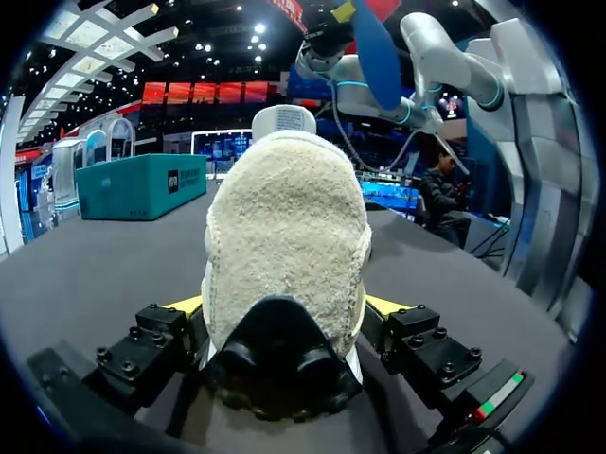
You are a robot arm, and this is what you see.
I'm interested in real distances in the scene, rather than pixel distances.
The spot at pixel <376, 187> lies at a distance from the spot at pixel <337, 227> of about 261.7 centimetres.
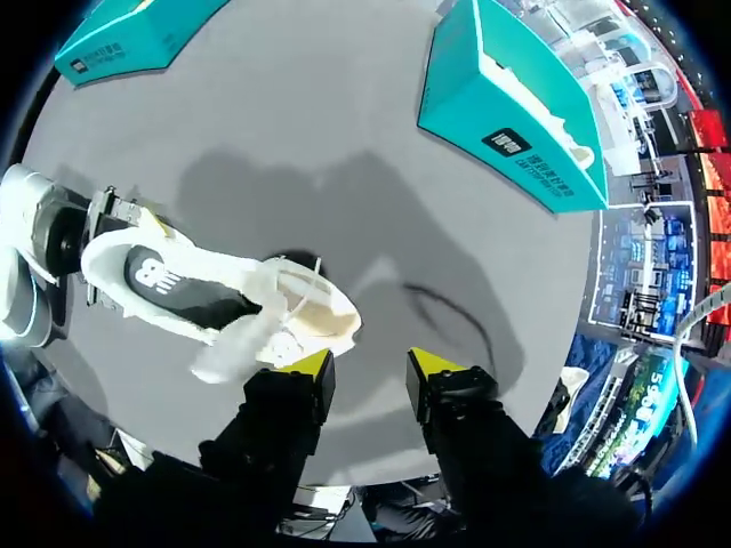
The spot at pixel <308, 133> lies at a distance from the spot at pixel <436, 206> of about 19.1 centimetres.
